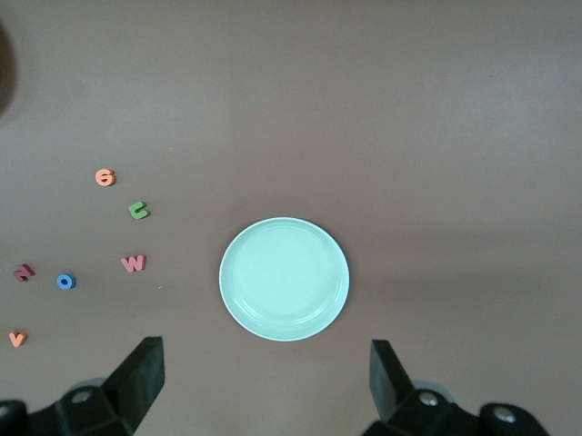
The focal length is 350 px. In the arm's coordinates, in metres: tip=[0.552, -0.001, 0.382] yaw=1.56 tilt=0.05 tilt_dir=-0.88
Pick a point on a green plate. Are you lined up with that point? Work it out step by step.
Green plate: pixel (284, 278)
Going straight down, the gripper lands at: (292, 223)
Gap right in the image ~ -0.014 m
Gap up in the image ~ -0.090 m
Image right, in the arm's axes = (cos(yaw), sin(yaw)) = (cos(1.56), sin(1.56)) = (0.011, 1.000)
Image up, in the arm's axes = (-sin(yaw), cos(yaw)) = (-1.000, 0.011)
Move = gap right * image right + gap up * image up = -0.014 * (0.011, 1.000) + (-0.090) * (-1.000, 0.011) = (0.090, -0.015) m
New position = tip + move = (0.552, -0.001) + (0.090, -0.015) = (0.642, -0.016) m
Length of the move = sqrt(0.090**2 + (-0.015)**2) = 0.091 m
Lined up (within 0.02 m)? 0.091 >= 0.02, so no
